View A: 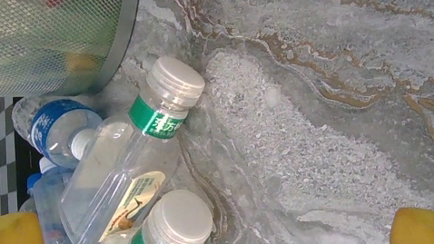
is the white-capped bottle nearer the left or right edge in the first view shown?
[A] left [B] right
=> A
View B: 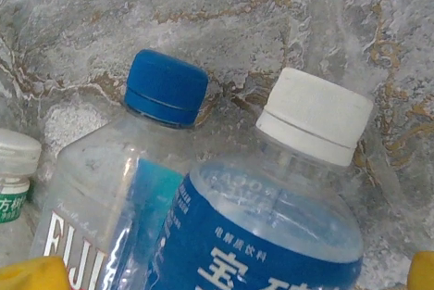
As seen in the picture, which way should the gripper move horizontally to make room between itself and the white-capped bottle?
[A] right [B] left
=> B
